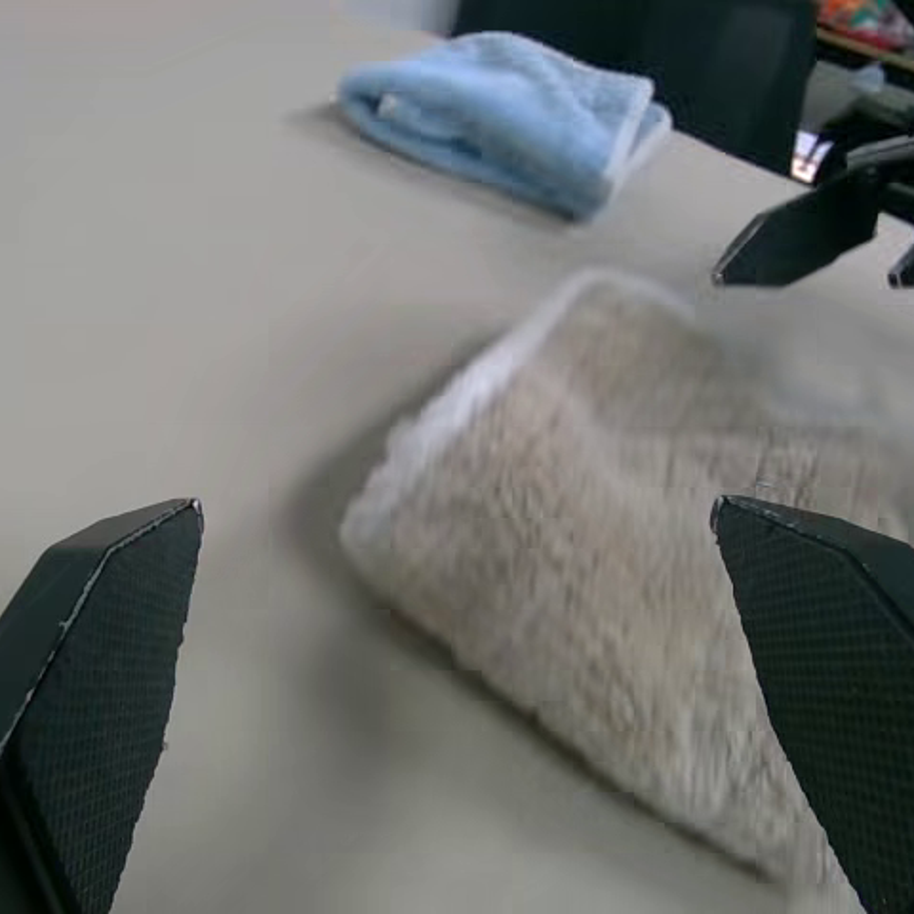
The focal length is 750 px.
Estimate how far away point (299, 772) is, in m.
0.131
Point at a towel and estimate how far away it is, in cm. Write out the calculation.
Position in the image: (494, 109)
Endpoints: (378, 63), (643, 161)
Size in the image = sqrt((643 - 378)**2 + (161 - 63)**2) = 283 px
True size ~ 15.3 cm
Distance from the camera = focal length * true size / size in the image = 750 * 15.3 / 283 = 40.5 cm
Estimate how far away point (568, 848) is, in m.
0.135
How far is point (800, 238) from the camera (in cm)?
26.1
